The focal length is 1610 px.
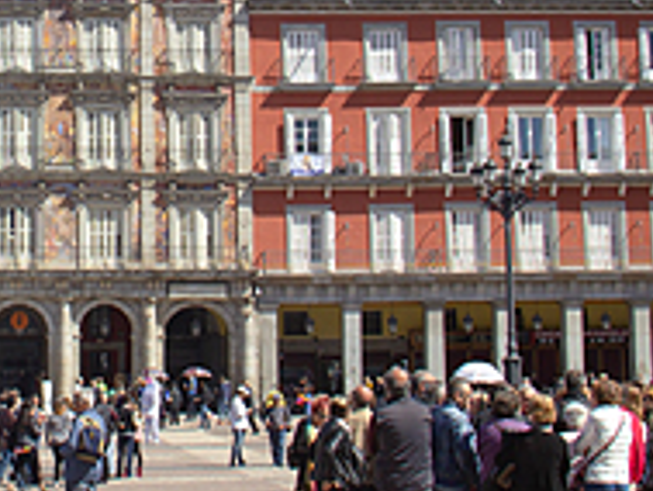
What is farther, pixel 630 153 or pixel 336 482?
pixel 630 153

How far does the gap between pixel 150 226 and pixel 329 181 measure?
20.3 feet

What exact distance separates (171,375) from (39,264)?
20.3ft

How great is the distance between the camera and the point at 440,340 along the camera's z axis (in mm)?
54981

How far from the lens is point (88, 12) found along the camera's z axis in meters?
53.5

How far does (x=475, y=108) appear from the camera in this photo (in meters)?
55.9

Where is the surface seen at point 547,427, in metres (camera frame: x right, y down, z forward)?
(1.71, 1.41, 13.39)

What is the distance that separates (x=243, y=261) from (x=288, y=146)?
4.17 m

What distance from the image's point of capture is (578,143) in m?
56.3

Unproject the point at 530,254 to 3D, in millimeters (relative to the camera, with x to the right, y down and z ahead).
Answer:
(6679, 226, 55887)

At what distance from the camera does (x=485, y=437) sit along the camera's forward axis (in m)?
13.9

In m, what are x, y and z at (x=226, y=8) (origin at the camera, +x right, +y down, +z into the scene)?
(-3.33, -7.97, 54.34)

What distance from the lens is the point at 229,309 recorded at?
53.9 m

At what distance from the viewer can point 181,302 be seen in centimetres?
5360

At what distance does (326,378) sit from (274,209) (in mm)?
6167

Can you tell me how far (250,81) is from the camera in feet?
178

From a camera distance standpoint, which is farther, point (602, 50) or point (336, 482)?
point (602, 50)

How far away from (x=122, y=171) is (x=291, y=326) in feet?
26.2

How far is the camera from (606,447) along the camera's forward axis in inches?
523

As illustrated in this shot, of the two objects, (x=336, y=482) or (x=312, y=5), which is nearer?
(x=336, y=482)

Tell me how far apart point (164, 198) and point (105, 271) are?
3161mm
